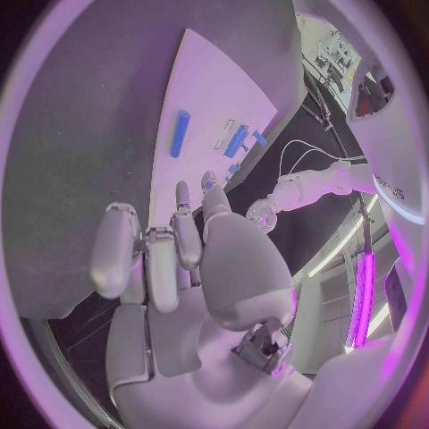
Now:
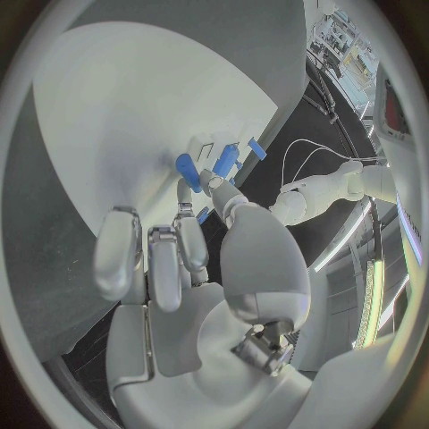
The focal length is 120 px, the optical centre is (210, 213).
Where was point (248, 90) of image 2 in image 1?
[256, 93]
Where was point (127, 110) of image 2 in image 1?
[205, 85]
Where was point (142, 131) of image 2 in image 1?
[206, 99]
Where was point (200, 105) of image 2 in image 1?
[231, 96]
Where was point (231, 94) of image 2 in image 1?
[246, 93]
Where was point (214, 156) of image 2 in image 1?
[233, 132]
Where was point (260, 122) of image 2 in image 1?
[263, 119]
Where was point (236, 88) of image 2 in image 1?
[249, 90]
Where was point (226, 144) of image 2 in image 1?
[241, 124]
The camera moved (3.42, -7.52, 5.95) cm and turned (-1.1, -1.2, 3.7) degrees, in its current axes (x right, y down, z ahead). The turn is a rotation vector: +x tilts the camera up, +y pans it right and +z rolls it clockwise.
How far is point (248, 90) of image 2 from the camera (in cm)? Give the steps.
Match in image 1: (256, 93)
Lens distortion: too large to triangulate
Estimated depth ~ 11.5 cm
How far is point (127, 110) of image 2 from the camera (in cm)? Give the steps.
Match in image 1: (205, 85)
Lens distortion: too large to triangulate
Estimated depth ~ 4.7 cm
